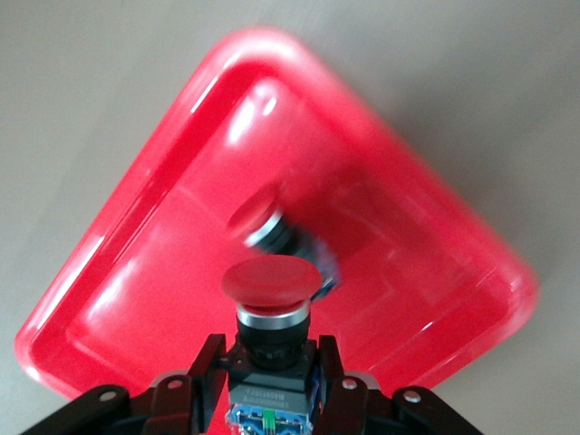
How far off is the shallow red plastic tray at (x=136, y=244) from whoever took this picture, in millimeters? 264 mm
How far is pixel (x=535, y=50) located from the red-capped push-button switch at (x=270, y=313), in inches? 8.1 in
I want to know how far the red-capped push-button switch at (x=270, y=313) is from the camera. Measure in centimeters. 13.0 cm
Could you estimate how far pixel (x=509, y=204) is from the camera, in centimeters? 23.1 cm
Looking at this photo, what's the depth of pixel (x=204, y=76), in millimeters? 192 mm
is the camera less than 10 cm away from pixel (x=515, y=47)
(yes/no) no
